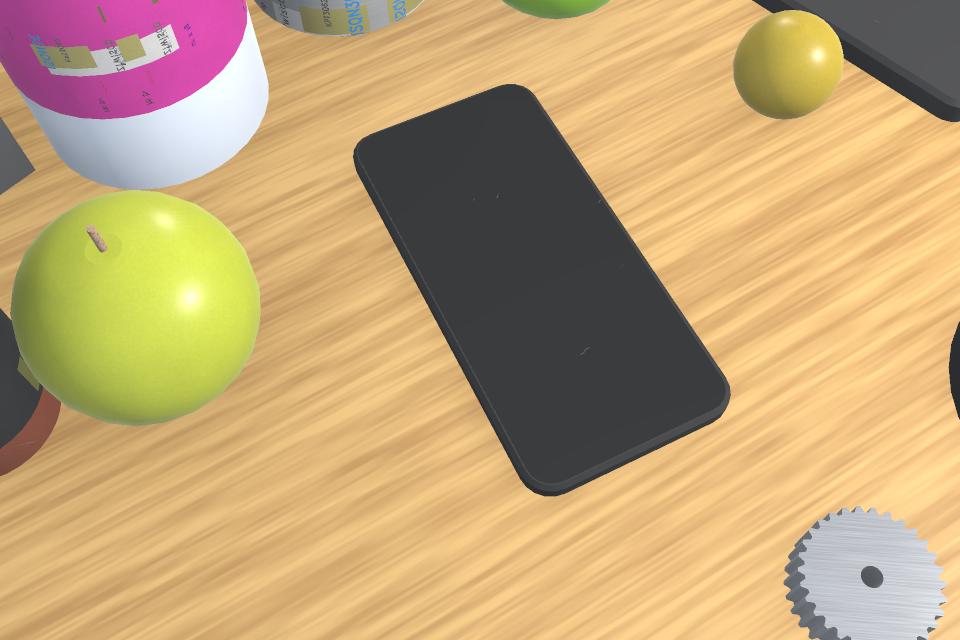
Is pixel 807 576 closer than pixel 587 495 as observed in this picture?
Yes

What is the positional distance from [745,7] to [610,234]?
0.450 ft

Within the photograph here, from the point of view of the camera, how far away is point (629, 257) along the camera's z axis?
341 mm

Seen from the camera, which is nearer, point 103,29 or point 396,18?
point 103,29

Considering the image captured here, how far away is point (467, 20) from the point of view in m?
0.41

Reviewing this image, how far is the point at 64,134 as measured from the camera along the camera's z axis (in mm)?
347

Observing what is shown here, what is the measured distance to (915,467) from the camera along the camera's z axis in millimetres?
312

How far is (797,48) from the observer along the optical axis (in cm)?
34.9

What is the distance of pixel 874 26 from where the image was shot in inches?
15.30

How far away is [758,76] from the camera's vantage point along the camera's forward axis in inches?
14.03

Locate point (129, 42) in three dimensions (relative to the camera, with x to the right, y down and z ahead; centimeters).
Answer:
(-11.0, -8.7, 30.7)

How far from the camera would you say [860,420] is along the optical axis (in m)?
0.32

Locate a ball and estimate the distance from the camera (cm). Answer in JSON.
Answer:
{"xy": [788, 64], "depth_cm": 35.0}

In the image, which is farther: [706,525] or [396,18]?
[396,18]

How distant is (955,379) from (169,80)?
10.92 inches

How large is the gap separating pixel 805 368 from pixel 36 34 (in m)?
0.27

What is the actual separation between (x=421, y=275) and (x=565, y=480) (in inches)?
3.47

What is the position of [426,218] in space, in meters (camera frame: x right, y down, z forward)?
(-0.019, -0.036, 0.350)
